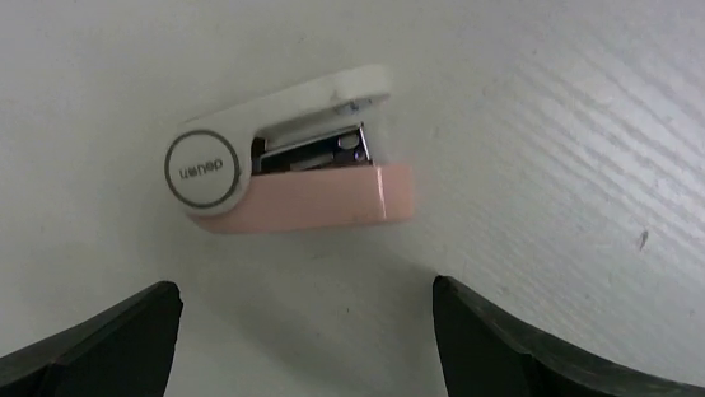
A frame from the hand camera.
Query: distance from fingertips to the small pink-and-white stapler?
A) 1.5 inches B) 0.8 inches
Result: A
